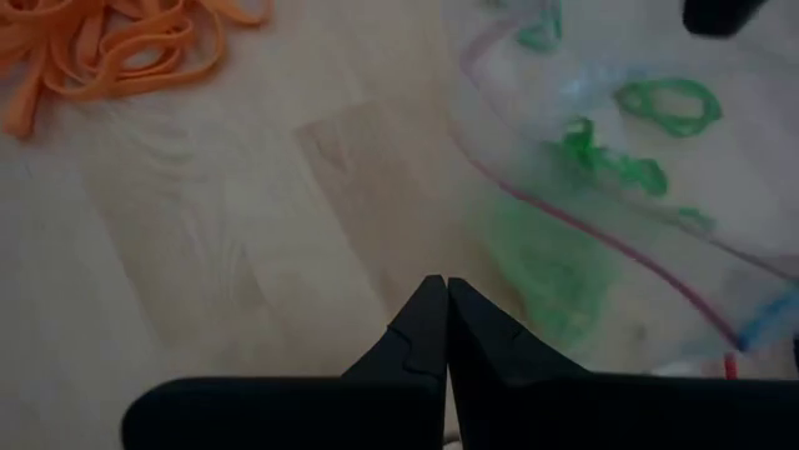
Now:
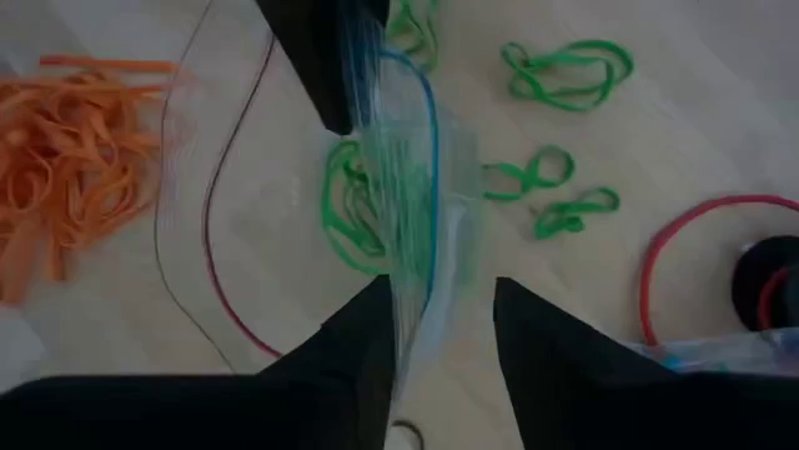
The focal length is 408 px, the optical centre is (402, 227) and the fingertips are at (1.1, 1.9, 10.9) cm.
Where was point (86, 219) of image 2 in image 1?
[101, 67]
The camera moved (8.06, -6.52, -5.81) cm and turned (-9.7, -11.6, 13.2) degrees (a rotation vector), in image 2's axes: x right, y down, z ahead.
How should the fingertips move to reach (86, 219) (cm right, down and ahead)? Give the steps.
Match in image 1: (101, 67)
Lens distortion: small
Without the rotation = (101, 67) rotated by (9.7, 11.6, -13.2) degrees = (166, 70)
Shift in y = 70 - 219 = -149 px
Pixels from centre = 70 - 227 = -157 px
Depth = (focal length * move down - pixels from centre * move ahead) / shift = (408 * (-6.52) - (-157) * (-5.81)) / (-149) = (-2660.16 - 912.17) / (-149) = -3572.33 / (-149) = 24.0 cm
Right of the camera ~ -18.8 cm
Down from the camera ~ -0.5 cm
Offset = (right, down, depth) - fingertips = (-18.8, -0.5, 24.0) - (1.1, 1.9, 10.9) = (-19.9, -2.4, 13.1) cm
Is that point where the fingertips would close? no
